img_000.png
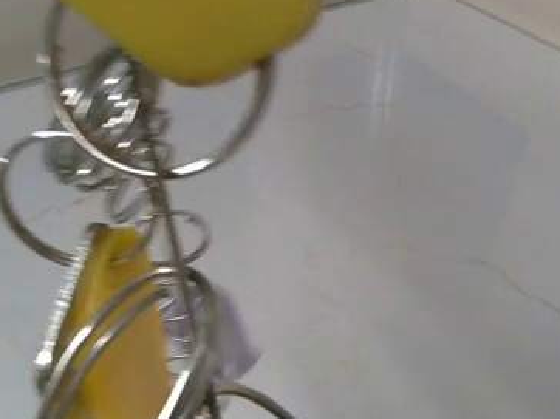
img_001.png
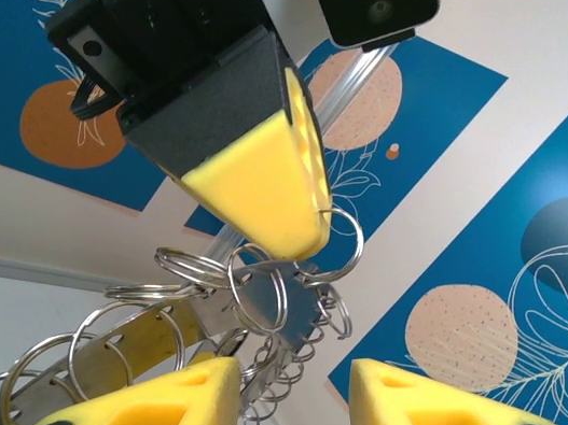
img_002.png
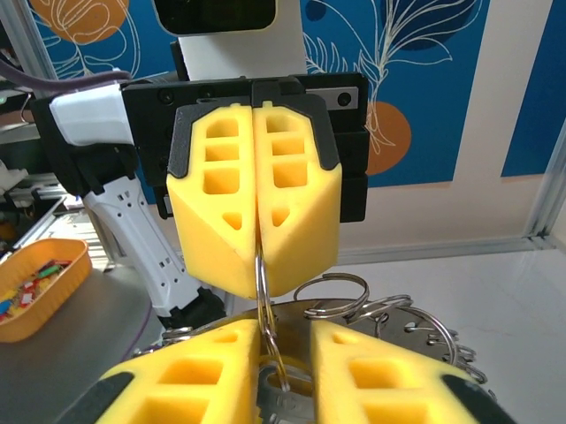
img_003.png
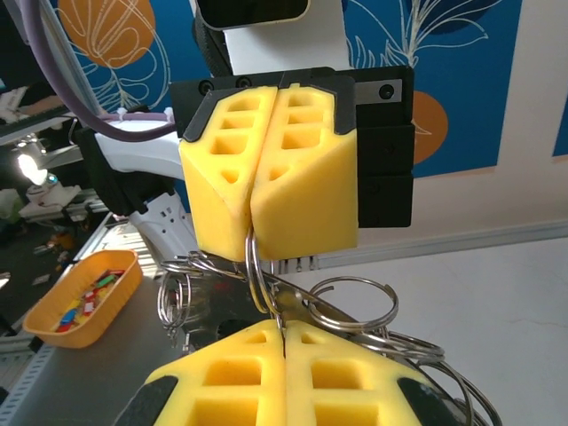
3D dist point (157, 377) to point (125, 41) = 69.0 centimeters
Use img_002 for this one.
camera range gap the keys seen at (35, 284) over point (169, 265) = 26.7 centimeters
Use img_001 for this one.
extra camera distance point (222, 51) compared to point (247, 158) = 3.0 centimeters
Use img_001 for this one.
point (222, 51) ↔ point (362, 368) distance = 11.4 centimeters
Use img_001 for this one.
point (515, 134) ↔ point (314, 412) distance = 60.3 centimeters
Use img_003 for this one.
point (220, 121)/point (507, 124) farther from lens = Point (507, 124)
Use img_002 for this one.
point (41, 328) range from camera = 65.7 centimeters
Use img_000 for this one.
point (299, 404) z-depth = 32.3 centimeters
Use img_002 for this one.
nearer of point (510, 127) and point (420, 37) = Point (420, 37)
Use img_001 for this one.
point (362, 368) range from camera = 8.2 centimeters
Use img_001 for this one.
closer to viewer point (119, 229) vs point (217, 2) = Point (217, 2)
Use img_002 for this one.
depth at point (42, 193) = 110.8 centimeters
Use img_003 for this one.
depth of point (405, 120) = 14.4 centimeters
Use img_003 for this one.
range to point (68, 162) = 80.8 centimeters
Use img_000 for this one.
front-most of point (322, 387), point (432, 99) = Point (322, 387)
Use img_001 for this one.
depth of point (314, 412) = 77.2 centimeters
